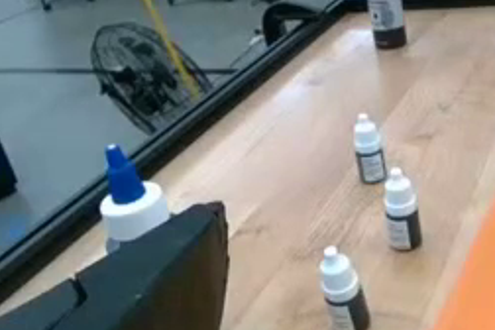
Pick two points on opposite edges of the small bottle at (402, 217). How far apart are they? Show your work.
True span: about 4.8 cm
Edge pixels: (396, 167), (406, 251)
Span in the image = sqrt((406 - 396)^2 + (251 - 167)^2) = 85 px
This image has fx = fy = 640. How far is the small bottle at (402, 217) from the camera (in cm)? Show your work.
Distance = focal length * true span / span in the image = 640 * 4.8 / 85 = 36.1 cm
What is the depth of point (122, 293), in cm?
7.1
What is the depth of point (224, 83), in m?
0.619
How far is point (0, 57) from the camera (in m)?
4.021
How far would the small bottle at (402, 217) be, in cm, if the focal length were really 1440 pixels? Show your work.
Distance = focal length * true span / span in the image = 1440 * 4.8 / 85 = 81.3 cm
